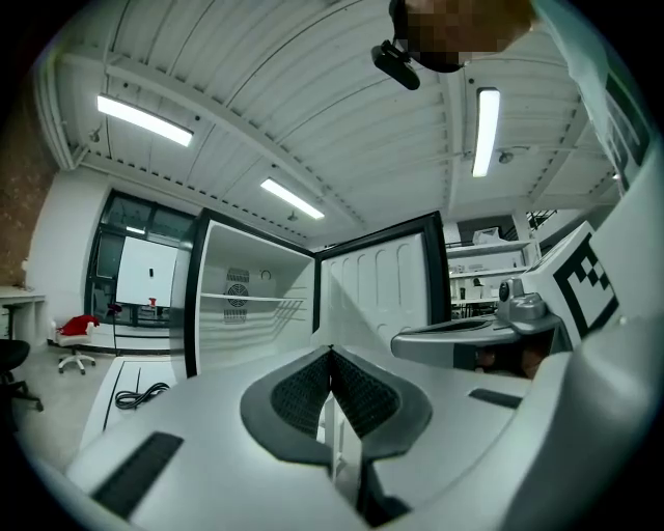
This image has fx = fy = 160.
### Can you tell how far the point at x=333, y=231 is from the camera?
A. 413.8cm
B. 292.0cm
A

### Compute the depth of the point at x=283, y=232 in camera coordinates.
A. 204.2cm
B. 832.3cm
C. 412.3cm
C

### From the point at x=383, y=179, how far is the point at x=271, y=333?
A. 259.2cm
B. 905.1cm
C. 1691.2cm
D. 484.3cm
A

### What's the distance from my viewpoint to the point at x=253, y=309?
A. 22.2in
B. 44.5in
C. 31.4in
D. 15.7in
A

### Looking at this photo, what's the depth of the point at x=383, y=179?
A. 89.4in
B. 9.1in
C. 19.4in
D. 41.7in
A

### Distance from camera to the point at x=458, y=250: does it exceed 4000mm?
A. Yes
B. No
B

